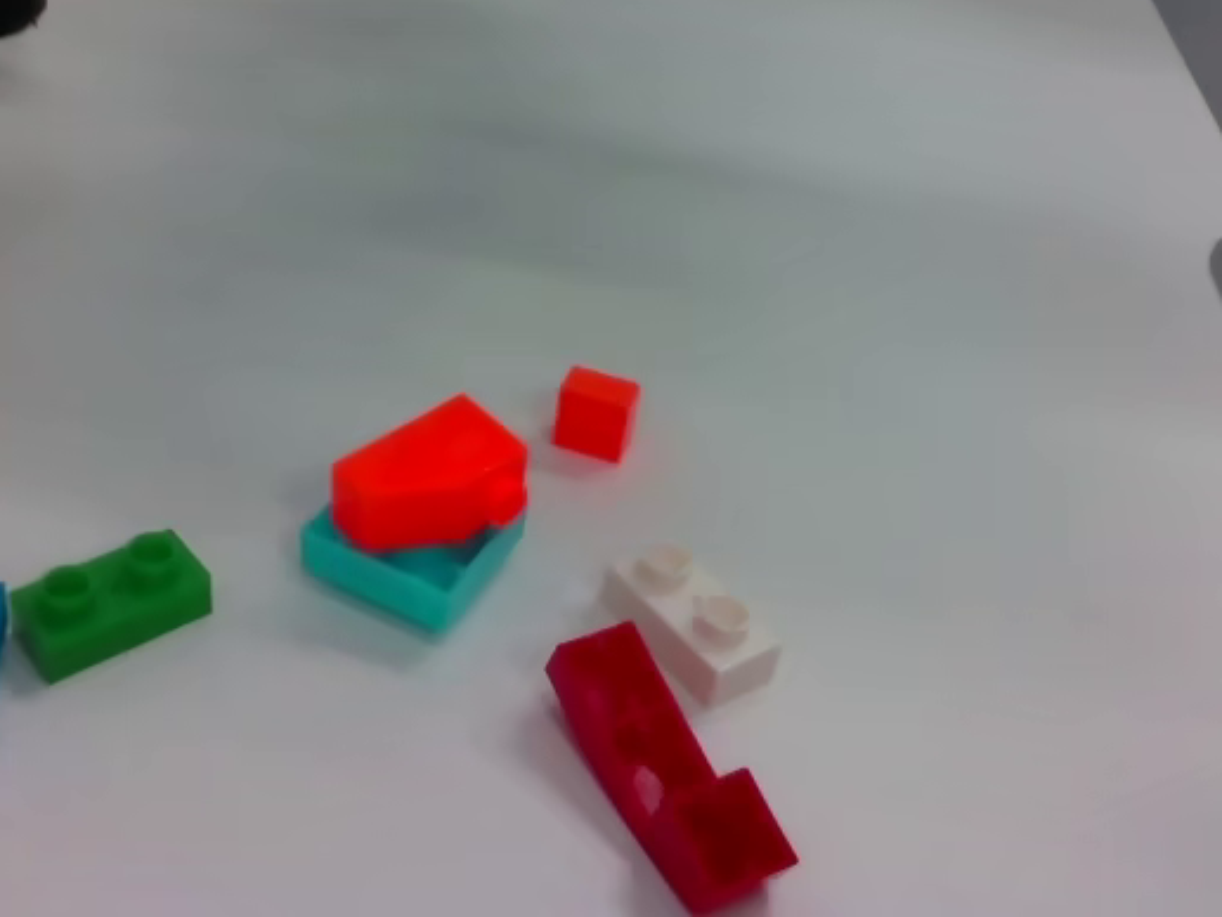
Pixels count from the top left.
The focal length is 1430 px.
How wide do my fingers need to spread to hold the red block at (447, 478)?
Answer:
0.9 inches
How far does the red block at (447, 478) extend at its longest?
Answer:
1.4 inches
Looking at the small red cube at (594, 414), how wide is it?
Answer:
0.6 inches
Depth reading at the small red cube at (594, 414)?
Answer:
12.0 inches
The blue block at (426, 587) and the red block at (447, 478): distance?
Answer:
0.8 inches
